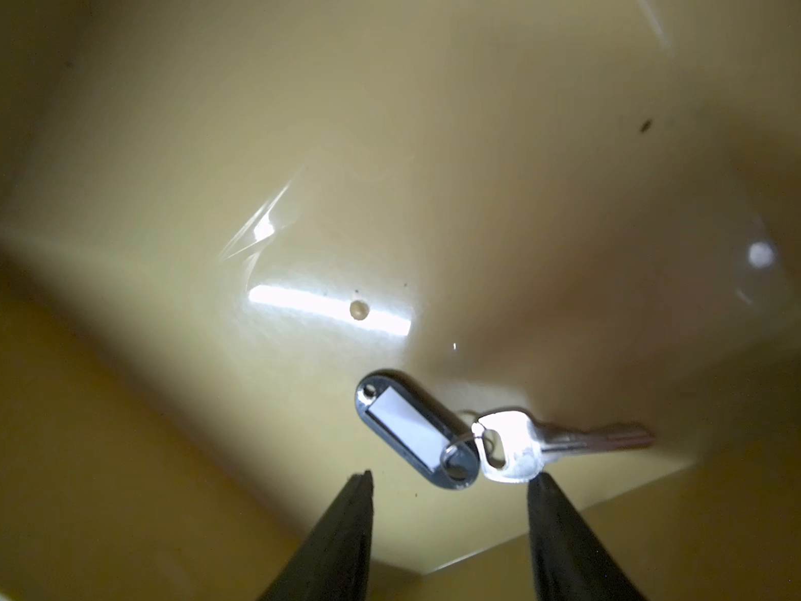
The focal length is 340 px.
[INFO] the black-tagged key at (398, 409) maximum length: 5.0 cm
[INFO] depth at the black-tagged key at (398, 409): 11.4 cm
